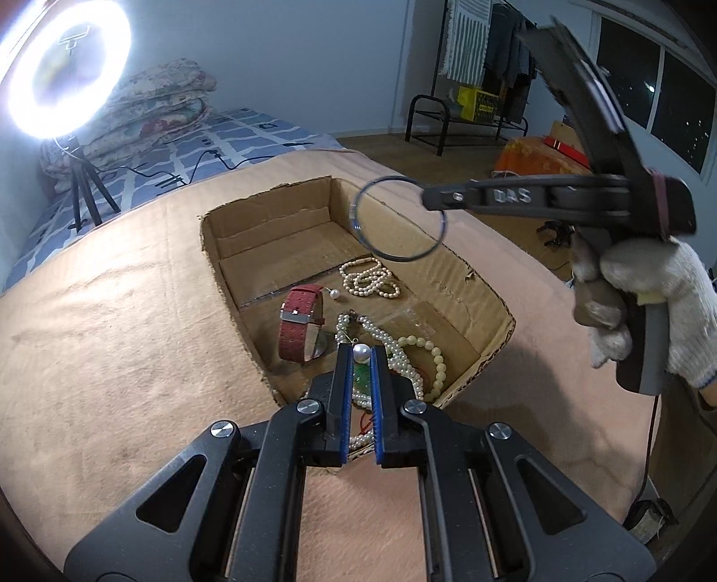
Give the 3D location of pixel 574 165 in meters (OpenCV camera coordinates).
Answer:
(1.226, -0.666, 1.109)

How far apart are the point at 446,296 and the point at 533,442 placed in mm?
156

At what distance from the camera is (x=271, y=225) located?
304mm

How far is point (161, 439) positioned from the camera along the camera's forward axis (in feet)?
0.478

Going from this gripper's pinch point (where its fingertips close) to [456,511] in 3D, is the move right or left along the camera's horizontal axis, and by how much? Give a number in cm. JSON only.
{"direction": "right", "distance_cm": 2.1}

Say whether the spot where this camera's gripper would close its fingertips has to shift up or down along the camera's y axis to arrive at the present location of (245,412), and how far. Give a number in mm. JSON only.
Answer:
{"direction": "down", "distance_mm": 61}

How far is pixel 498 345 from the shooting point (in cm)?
16.3

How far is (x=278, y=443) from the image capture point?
0.204 feet

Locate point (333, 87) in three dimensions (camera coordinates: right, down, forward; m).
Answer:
(-0.163, -1.262, 1.466)

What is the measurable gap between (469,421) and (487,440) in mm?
145

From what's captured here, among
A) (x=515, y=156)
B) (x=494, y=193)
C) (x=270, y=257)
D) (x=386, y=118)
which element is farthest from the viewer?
(x=386, y=118)

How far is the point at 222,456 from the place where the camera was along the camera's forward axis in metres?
0.054

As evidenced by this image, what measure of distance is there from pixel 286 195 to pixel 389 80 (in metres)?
1.955

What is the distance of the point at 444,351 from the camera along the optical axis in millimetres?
222

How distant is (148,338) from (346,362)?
22.5 centimetres

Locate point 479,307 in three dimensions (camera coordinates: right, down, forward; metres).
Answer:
(0.099, 0.020, 0.212)

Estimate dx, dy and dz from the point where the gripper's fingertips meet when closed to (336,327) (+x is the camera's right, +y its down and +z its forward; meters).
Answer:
(-0.019, 0.003, 0.102)

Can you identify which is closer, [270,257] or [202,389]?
[202,389]

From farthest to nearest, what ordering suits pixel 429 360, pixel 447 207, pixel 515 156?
1. pixel 515 156
2. pixel 429 360
3. pixel 447 207

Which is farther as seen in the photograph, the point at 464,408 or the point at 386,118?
the point at 386,118

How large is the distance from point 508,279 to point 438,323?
0.139m

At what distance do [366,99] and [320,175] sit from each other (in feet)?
5.379

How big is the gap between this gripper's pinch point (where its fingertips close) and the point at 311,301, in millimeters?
64

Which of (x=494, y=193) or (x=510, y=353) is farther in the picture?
(x=510, y=353)

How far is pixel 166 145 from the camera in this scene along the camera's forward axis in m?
0.710

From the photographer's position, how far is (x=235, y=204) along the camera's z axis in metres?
0.264

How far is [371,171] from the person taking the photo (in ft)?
1.655
